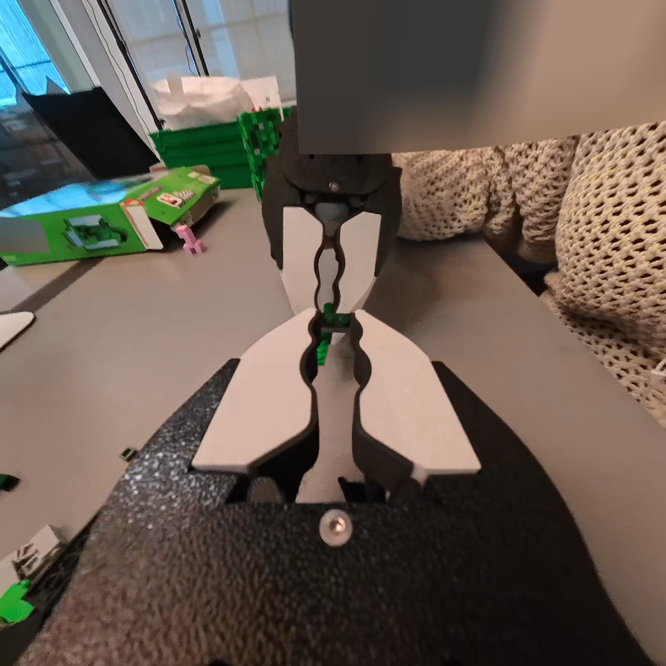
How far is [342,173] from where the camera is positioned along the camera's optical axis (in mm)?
177

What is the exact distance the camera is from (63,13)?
2.685 meters

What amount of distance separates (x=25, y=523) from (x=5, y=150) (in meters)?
4.282

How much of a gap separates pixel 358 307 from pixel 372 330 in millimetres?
83

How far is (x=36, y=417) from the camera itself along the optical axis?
0.222 meters

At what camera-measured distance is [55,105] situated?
1.034 metres

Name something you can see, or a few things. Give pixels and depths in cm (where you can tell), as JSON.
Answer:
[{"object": "grey table", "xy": [144, 324], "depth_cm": 30.1}, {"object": "small dark green brick", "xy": [336, 321], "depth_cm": 14.2}, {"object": "green set box", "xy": [90, 223], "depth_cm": 42.1}, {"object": "plate", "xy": [322, 351]}, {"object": "built green block", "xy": [259, 144], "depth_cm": 46.9}]

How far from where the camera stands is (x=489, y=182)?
0.303m

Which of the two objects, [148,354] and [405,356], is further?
[148,354]

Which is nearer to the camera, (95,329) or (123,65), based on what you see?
(95,329)

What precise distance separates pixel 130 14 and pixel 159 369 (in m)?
4.841

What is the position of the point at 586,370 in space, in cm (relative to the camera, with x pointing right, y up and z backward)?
(17.1, -2.6, -18.9)

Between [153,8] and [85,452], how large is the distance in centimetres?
479.8

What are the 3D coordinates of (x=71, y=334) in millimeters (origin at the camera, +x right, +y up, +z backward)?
(-284, -2, -304)

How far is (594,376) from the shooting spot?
18.5 cm

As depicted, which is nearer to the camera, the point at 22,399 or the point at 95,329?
the point at 22,399

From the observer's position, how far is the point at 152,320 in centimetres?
30.4

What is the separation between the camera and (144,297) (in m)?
0.346
